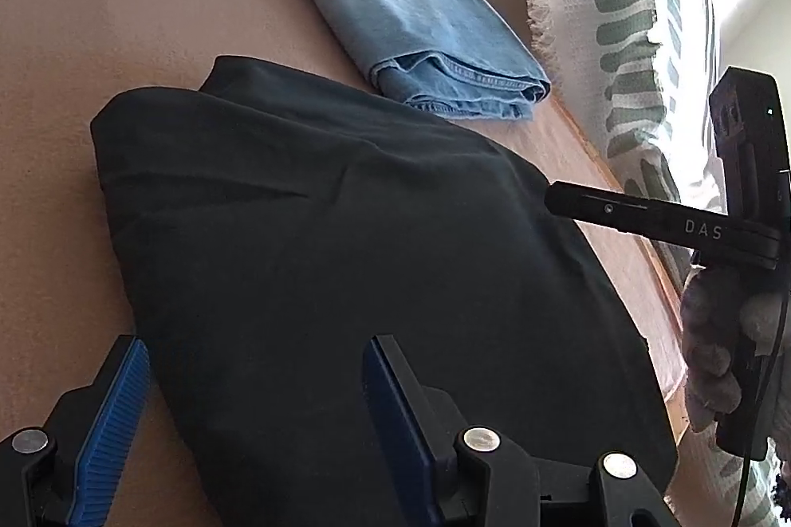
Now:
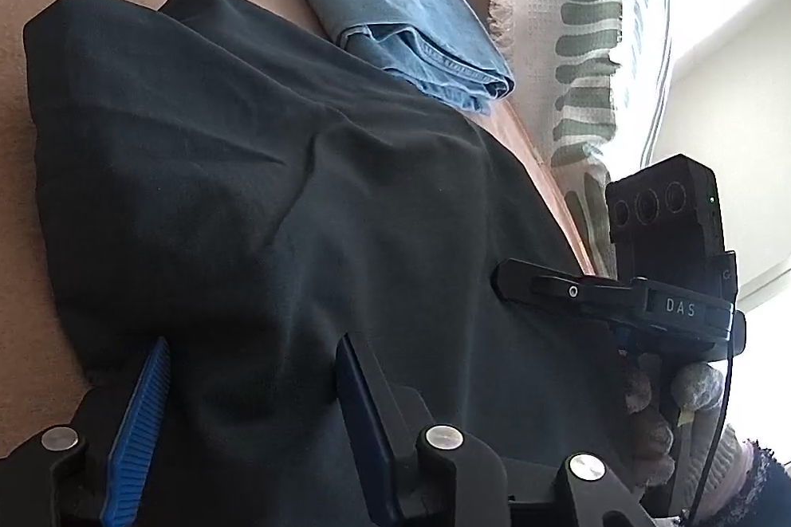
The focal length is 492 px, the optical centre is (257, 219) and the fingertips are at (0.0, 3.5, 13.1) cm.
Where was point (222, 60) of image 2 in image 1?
[255, 119]
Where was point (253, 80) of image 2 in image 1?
[285, 129]
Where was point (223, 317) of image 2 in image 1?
[261, 332]
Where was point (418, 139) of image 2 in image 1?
[443, 161]
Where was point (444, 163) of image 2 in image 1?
[468, 179]
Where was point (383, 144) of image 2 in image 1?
[411, 165]
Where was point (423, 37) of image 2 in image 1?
[450, 59]
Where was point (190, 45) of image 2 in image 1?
[227, 113]
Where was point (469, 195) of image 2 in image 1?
[495, 205]
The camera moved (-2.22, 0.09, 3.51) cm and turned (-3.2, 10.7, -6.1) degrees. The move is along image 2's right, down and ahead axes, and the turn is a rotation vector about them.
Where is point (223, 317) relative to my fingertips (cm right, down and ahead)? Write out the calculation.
Same point in image 1: (261, 332)
Lens distortion: small
Corrected for the turn = (261, 332) rotated by (3.2, -10.7, 6.1) degrees = (158, 300)
Shift in x = 158 - 223 = -65 px
Pixels from centre = 158 - 257 = -99 px
Depth = (focal length · move right - pixels from centre · move ahead) / shift = (492 · (-2.22) - (-99) · 3.51) / (-65) = (-1092.24 - (-347.49)) / (-65) = -744.75 / (-65) = 11.5 cm
Right of the camera = (x - centre x) · depth / focal length = (223 - 257) · 11.5 / 492 = -0.8 cm
Down from the camera = (y - centre y) · depth / focal length = (317 - 219) · 11.5 / 492 = 2.3 cm
Offset = (right, down, depth) - fingertips = (-0.8, 2.3, 11.5) - (0.0, 3.5, 13.1) = (-0.8, -1.2, -1.6) cm
Would closing now pinch that exact spot? maybe
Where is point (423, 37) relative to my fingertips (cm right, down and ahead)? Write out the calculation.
Same point in image 1: (450, 59)
Lens distortion: too large to triangulate
Depth by eye ≈ 30.7 cm
Right of the camera ≈ 11.3 cm
Down from the camera ≈ -12.4 cm
Offset = (right, down, depth) - fingertips = (11.3, -12.4, 30.7) - (0.0, 3.5, 13.1) = (11.3, -15.9, 17.6) cm
Would closing now pinch that exact spot? no
